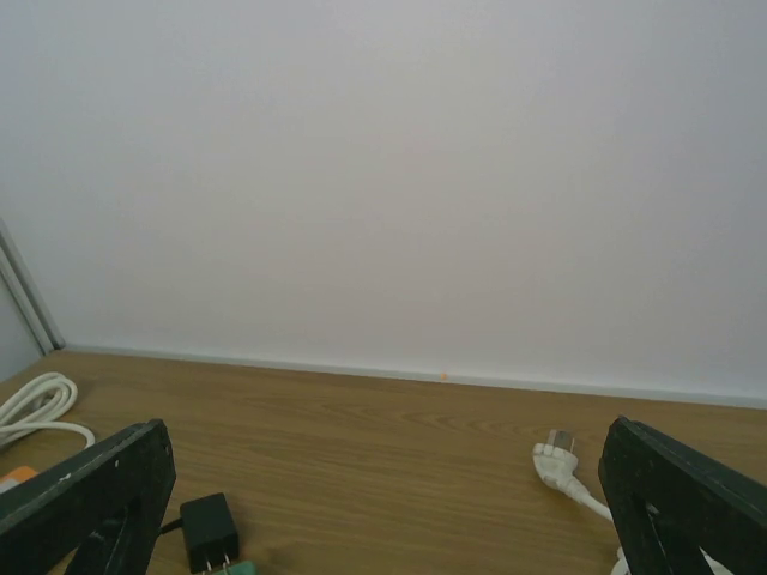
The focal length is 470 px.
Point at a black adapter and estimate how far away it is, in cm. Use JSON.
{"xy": [211, 539], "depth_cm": 34.2}
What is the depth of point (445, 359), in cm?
54.3
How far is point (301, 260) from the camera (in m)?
0.541
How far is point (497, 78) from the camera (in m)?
0.389
